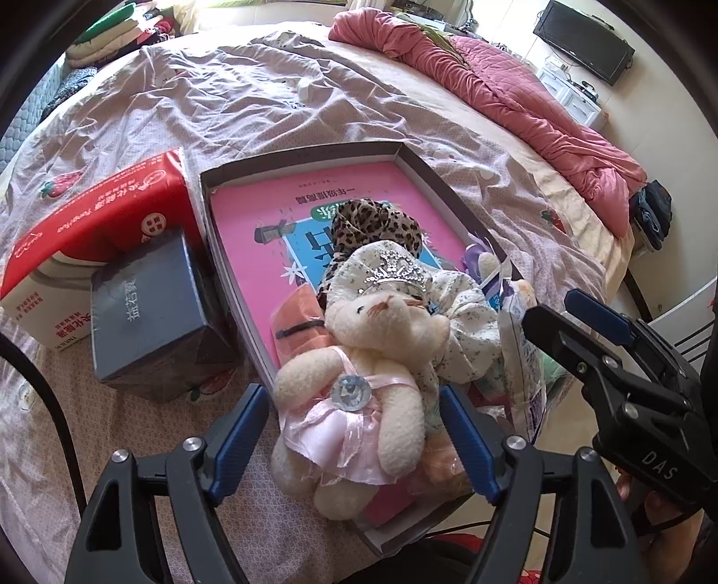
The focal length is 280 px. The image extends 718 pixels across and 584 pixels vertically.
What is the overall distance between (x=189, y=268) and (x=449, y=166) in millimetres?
319

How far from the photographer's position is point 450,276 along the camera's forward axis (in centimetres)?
16.7

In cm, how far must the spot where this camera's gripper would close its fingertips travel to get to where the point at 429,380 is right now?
3.9

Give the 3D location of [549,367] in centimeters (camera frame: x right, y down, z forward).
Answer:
(15.3, 4.2, 17.6)

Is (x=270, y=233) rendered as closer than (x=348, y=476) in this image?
No

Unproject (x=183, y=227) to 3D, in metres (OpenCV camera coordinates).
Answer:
(-0.106, -0.053, 0.138)

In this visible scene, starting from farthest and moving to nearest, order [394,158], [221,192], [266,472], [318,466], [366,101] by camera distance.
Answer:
[366,101] > [394,158] > [221,192] > [266,472] > [318,466]

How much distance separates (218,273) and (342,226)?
0.09 metres

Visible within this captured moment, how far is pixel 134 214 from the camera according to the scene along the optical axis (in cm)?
11.3

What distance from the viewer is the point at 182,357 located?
4.75 inches

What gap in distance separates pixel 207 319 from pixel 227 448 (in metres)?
0.07

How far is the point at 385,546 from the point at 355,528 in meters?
0.02

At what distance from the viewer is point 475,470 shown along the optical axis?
0.233 ft

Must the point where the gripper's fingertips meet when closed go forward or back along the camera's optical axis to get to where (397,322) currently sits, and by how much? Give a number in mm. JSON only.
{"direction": "back", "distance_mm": 24}

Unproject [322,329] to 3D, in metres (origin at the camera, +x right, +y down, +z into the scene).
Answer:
(-0.017, 0.008, 0.142)

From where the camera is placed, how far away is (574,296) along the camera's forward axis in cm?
14.4

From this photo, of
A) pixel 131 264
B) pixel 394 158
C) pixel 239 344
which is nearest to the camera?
pixel 131 264

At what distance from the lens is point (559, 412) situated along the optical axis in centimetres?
81.5

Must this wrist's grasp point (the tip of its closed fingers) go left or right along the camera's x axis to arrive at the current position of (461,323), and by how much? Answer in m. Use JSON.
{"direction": "right", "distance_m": 0.061}

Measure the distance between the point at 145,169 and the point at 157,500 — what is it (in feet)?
0.71

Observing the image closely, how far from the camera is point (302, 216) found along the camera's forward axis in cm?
22.2

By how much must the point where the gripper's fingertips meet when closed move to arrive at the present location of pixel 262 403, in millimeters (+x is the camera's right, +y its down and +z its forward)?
(-39, 2, -24)

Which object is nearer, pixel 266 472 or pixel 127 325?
pixel 127 325

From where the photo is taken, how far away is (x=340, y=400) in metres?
0.10

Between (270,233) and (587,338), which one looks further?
(270,233)

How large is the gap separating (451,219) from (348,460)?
0.25 meters

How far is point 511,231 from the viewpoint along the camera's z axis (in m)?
0.29
